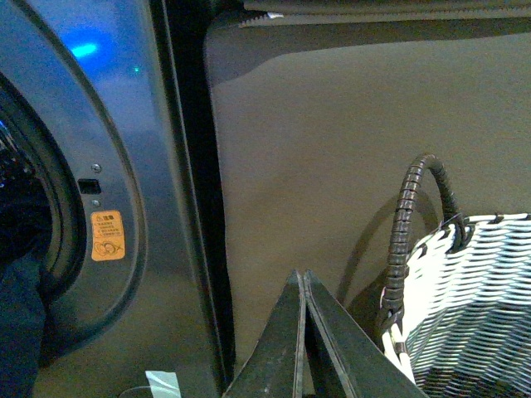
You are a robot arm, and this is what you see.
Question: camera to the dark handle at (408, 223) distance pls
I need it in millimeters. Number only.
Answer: 206

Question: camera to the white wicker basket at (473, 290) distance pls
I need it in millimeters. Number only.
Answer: 371

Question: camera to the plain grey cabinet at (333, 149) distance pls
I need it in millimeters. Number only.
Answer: 298

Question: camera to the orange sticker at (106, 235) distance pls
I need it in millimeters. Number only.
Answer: 344

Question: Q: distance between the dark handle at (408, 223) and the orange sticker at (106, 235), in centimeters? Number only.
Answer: 29.2

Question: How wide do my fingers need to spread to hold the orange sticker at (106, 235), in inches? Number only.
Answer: 1.4

